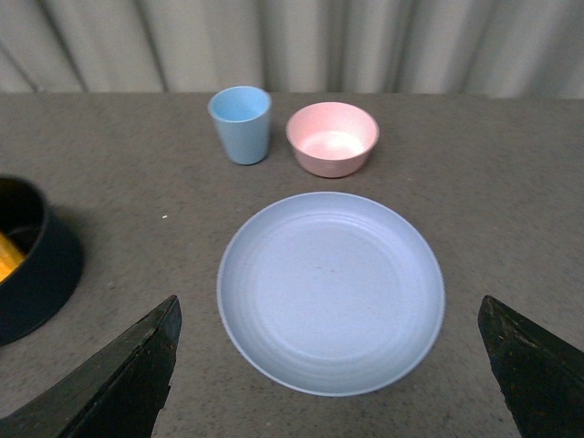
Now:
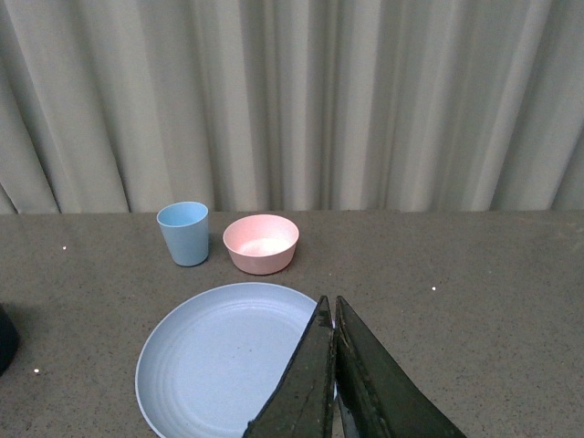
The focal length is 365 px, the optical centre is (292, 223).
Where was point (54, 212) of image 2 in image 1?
[78, 90]
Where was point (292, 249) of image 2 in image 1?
[369, 150]
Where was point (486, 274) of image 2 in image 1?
out of view
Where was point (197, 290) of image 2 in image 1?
[261, 195]
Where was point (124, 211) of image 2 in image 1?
[159, 90]
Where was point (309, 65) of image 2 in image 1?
out of view
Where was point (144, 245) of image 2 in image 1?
[191, 137]
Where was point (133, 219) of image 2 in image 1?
[172, 101]
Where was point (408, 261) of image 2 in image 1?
[500, 165]
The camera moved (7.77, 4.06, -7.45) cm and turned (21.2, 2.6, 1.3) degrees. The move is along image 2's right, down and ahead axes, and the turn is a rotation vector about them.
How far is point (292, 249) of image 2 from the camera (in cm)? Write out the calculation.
Match in image 1: (369, 150)
Lens distortion: small
Without the rotation = (369, 150) rotated by (-21.2, -2.6, -1.3) degrees = (351, 285)
Shift in x = 351 - 292 = 59 px
Pixels from centre = 351 - 292 = 59 px
Depth = (focal length * move right - pixels from centre * move ahead) / shift = (365 * 7.77 - 59 * (-7.45)) / 59 = (2836.05 - (-439.55)) / 59 = 3275.6 / 59 = 55.5 cm
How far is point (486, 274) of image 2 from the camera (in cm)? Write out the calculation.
Match in image 1: out of view, so can't triangulate
Depth ~ 54.8 cm
